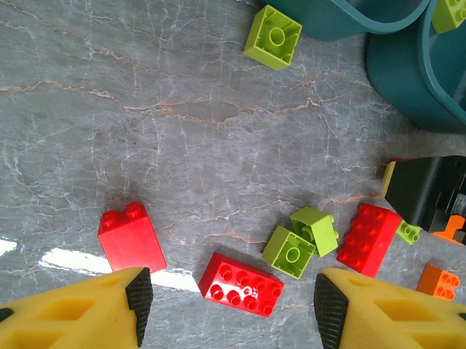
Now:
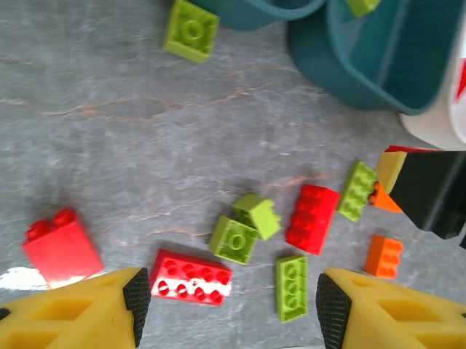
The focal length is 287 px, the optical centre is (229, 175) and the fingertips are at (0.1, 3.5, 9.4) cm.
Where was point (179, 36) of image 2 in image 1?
[261, 41]
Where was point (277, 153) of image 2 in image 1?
[339, 167]
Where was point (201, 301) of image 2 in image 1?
[250, 310]
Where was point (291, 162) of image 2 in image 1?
[352, 179]
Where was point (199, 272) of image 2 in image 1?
[252, 280]
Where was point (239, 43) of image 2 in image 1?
[316, 52]
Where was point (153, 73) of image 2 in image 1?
[230, 76]
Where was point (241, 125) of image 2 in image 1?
[307, 136]
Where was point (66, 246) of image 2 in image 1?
[136, 239]
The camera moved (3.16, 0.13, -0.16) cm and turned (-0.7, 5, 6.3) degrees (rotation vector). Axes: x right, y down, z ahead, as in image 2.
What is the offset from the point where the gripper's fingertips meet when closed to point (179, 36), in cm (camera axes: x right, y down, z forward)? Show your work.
In image 1: (261, 41)
Lens distortion: small
Corrected for the turn = (261, 41) rotated by (0.7, -5, -6.3) degrees = (221, 36)
Disparity in x = 221 − 179 = 42 px
Pixels from centre = 221 − 229 = -8 px
Depth = (focal length × move right − pixels from centre × move ahead) ÷ disparity = (287 × 3.16 − (-8) × (-0.16)) ÷ 42 = (906.92 − 1.28) ÷ 42 = 905.64 ÷ 42 = 21.6 cm
Right of the camera = (x − centre x) × depth ÷ focal length = (179 − 229) × 21.6 ÷ 287 = -3.8 cm
Down from the camera = (y − centre y) × depth ÷ focal length = (36 − 175) × 21.6 ÷ 287 = -10.5 cm
Offset = (right, down, depth) − fingertips = (-3.8, -10.5, 21.6) − (0.1, 3.5, 9.4) = (-3.9, -14.0, 12.2) cm
If I closed now, would that point be between the fingertips? no
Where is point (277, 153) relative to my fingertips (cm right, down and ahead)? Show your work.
In image 1: (339, 167)
Lens distortion: small
Corrected for the turn = (339, 167) rotated by (0.7, -5, -6.3) degrees = (310, 153)
Disparity in x = 310 − 277 = 33 px
Pixels from centre = 310 − 229 = 81 px
Depth = (focal length × move right − pixels from centre × move ahead) ÷ disparity = (287 × 3.16 − 81 × (-0.16)) ÷ 33 = (906.92 − (-12.96)) ÷ 33 = 919.88 ÷ 33 = 27.9 cm
Right of the camera = (x − centre x) × depth ÷ focal length = (277 − 229) × 27.9 ÷ 287 = 4.7 cm
Down from the camera = (y − centre y) × depth ÷ focal length = (153 − 175) × 27.9 ÷ 287 = -2.1 cm
Offset = (right, down, depth) − fingertips = (4.7, -2.1, 27.9) − (0.1, 3.5, 9.4) = (4.6, -5.6, 18.5) cm
If I closed now, would that point be between the fingertips? no
